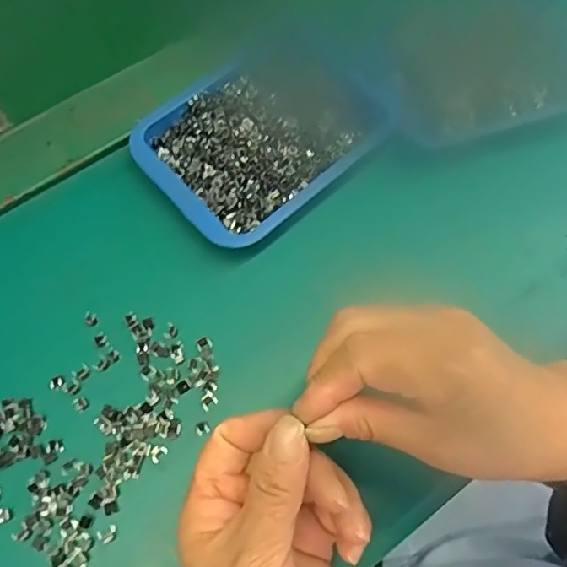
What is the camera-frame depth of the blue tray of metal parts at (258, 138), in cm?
36.2
